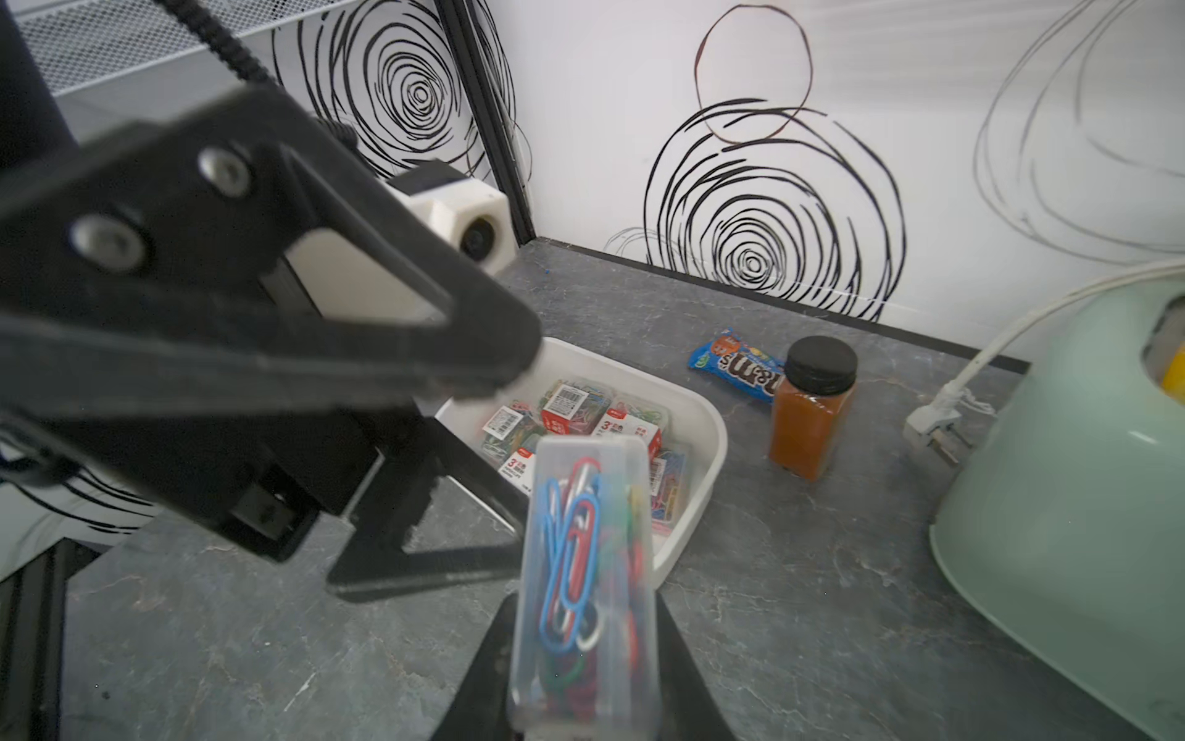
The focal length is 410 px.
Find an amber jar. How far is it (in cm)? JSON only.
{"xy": [812, 397], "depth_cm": 28.0}
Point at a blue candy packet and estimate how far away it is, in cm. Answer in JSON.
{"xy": [730, 359], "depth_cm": 41.4}
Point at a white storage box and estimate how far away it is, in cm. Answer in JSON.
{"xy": [697, 425], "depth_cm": 33.7}
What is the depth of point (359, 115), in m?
0.57
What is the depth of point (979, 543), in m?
0.23
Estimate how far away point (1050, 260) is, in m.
0.34
